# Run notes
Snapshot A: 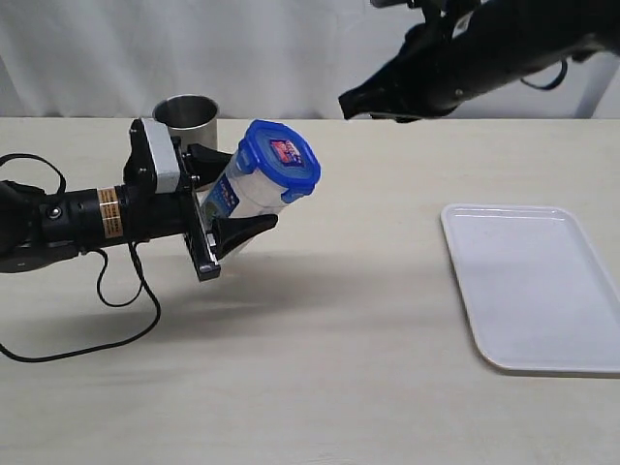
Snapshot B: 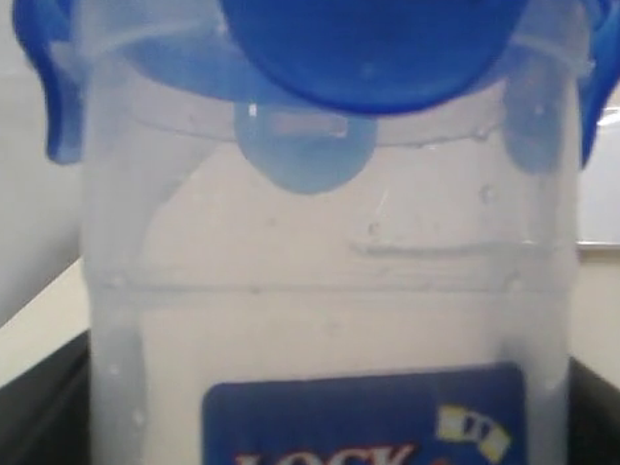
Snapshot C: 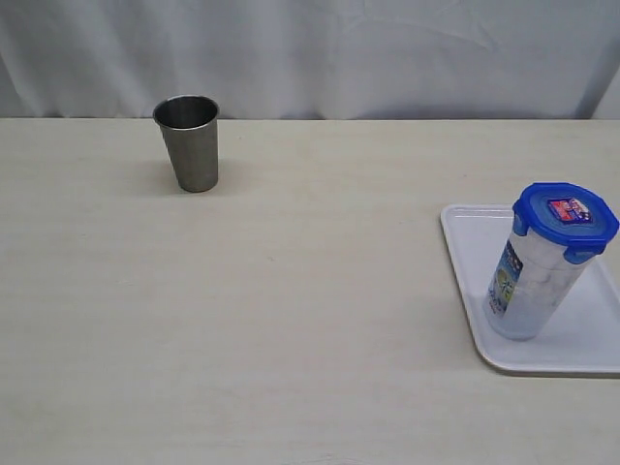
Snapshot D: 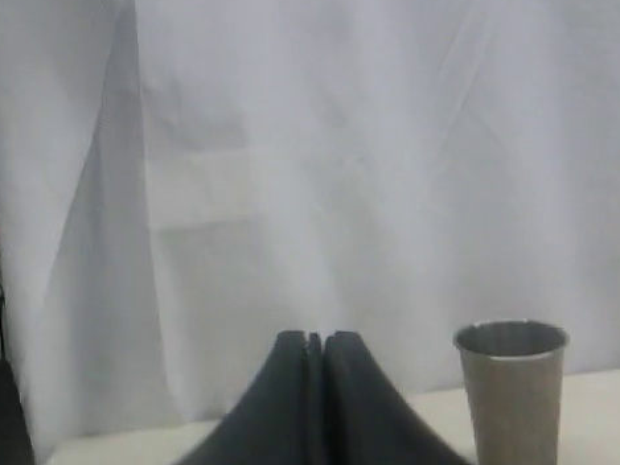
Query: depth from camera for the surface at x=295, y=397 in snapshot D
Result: 8.9 cm.
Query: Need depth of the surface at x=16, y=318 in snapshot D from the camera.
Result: 68.0 cm from the camera.
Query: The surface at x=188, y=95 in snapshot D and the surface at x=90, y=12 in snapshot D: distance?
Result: Around 11.5 cm, point to point.
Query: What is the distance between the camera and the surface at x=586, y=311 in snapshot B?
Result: The surface at x=586, y=311 in snapshot B sits about 31.7 cm away.
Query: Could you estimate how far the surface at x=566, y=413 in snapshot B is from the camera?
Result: 9.3 cm from the camera.
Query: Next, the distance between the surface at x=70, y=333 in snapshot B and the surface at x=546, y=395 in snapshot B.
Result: Roughly 40.1 cm in a straight line.
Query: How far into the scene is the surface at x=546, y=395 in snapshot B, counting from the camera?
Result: 9.8 cm.
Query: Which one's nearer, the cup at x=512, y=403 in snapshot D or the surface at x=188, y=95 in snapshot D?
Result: The cup at x=512, y=403 in snapshot D is closest.
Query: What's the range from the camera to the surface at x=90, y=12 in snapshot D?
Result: It's 62.6 cm away.
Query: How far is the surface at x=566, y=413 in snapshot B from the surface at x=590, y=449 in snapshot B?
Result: That's roughly 0.8 cm.
